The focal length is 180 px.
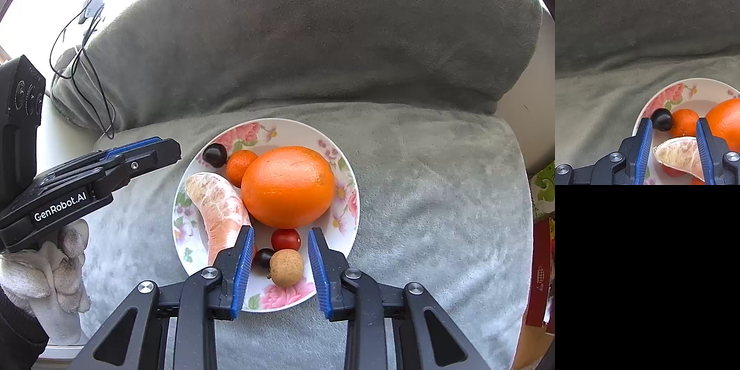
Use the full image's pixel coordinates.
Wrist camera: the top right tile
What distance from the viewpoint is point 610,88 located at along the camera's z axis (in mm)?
220

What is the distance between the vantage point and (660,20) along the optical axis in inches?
7.80

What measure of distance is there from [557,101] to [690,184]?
0.18 metres

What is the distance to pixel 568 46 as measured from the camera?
199mm

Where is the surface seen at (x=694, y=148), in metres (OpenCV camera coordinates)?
(0.043, 0.053, 0.158)

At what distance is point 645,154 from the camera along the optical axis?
96 millimetres

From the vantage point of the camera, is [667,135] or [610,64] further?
[610,64]

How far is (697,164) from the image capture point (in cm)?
15.3

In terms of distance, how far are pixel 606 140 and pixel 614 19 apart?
133mm

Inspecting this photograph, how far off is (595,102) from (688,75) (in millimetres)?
131

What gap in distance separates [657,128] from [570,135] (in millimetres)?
101

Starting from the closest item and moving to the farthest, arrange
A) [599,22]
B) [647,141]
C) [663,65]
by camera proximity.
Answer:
[647,141]
[599,22]
[663,65]

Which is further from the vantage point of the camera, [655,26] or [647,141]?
[655,26]

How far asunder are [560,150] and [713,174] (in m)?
0.17

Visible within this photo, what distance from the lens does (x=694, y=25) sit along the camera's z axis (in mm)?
218

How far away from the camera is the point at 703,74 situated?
25.4cm

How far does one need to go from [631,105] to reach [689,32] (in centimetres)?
12.4

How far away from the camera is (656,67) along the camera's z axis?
0.822 ft

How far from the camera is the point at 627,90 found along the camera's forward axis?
221 mm

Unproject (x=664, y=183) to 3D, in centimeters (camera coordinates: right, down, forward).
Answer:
(1.5, 9.6, 17.2)

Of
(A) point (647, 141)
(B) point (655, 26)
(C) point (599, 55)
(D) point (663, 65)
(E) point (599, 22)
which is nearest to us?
(A) point (647, 141)

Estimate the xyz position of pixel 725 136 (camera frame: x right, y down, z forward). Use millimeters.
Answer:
(76, 45, 163)

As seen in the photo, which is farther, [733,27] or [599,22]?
[733,27]
